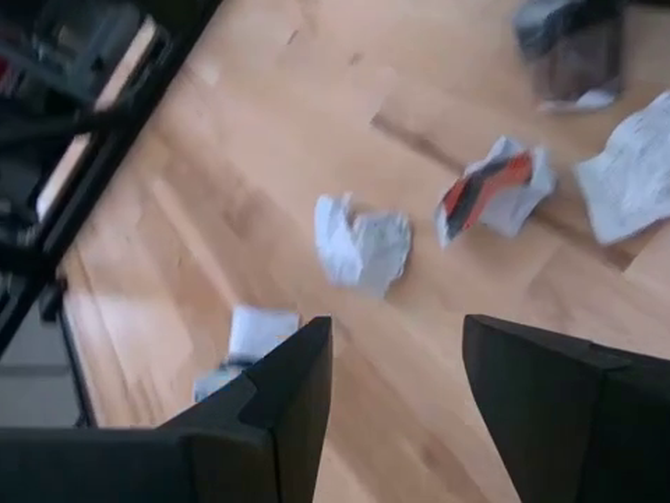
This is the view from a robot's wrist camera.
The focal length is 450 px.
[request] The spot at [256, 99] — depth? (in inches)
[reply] 17 in
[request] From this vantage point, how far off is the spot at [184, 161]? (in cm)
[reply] 48 cm
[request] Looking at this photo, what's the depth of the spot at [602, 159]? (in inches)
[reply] 9 in
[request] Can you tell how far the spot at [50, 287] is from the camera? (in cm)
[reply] 58 cm
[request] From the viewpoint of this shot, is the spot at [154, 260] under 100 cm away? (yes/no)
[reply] yes
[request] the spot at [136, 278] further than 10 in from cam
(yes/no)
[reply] yes
